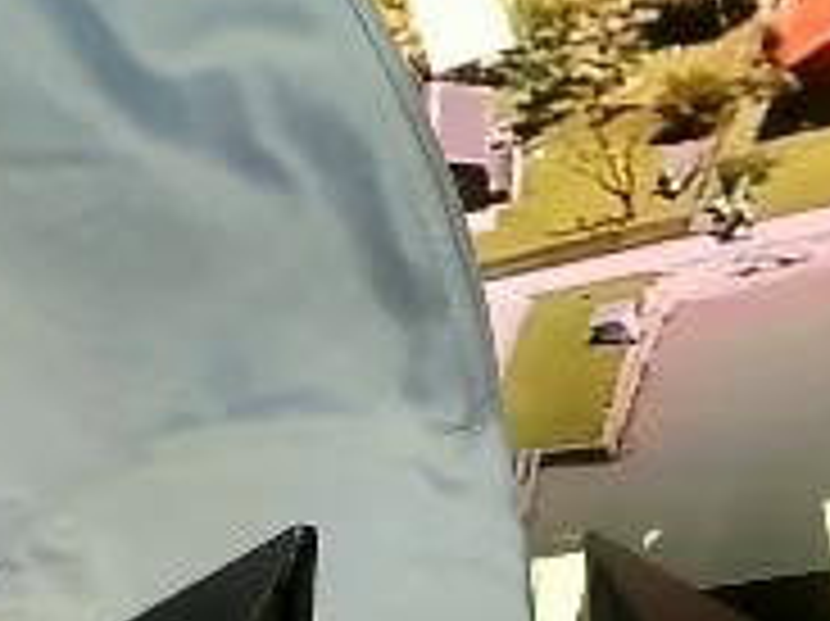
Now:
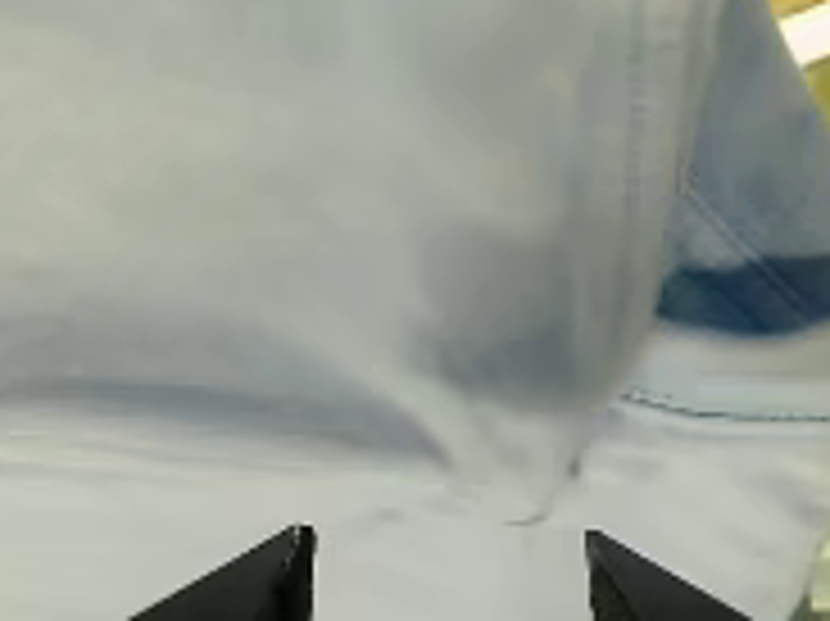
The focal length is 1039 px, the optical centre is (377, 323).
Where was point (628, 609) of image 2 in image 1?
on the gripper
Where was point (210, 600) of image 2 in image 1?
on the gripper
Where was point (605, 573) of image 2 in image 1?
on the gripper
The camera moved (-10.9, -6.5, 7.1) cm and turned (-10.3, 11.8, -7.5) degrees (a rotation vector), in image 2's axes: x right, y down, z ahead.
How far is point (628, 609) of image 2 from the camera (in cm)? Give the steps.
Match in image 1: it moves with the camera, so can't triangulate
Depth: about 16.3 cm
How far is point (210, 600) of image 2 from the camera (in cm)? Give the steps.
Match in image 1: it moves with the camera, so can't triangulate
Depth: about 15.4 cm
